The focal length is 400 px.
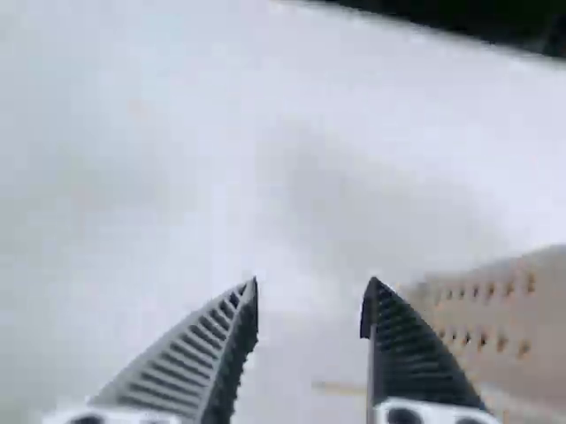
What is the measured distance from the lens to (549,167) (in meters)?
0.320

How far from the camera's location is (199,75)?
332mm

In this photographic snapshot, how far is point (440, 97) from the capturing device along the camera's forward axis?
0.334 metres

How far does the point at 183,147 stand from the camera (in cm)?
30.9

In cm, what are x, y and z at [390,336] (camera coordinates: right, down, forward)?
(2.7, 3.2, 10.2)

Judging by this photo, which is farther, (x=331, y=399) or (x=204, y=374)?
(x=331, y=399)

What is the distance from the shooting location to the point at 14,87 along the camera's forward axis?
32.3 centimetres

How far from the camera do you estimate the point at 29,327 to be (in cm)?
26.9

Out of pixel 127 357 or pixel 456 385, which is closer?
pixel 456 385

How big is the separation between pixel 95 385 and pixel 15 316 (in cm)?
7.3

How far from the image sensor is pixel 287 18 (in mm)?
355

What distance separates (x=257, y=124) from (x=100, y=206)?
13.4 centimetres

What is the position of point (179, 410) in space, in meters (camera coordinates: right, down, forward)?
(-0.020, 0.039, 0.079)

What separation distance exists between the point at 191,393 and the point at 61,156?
277 millimetres

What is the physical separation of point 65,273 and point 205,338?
0.224 metres

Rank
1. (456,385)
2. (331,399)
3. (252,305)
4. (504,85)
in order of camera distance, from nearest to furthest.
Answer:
(456,385) < (252,305) < (331,399) < (504,85)

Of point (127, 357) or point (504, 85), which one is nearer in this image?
point (127, 357)

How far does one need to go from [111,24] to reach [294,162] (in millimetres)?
204

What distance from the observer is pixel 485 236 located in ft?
0.984

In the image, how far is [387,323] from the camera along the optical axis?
0.355 ft

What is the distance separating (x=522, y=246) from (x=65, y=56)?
393 millimetres

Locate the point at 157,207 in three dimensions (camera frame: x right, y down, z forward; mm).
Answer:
(-92, -5, 294)

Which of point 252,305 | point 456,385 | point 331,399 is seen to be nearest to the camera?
point 456,385
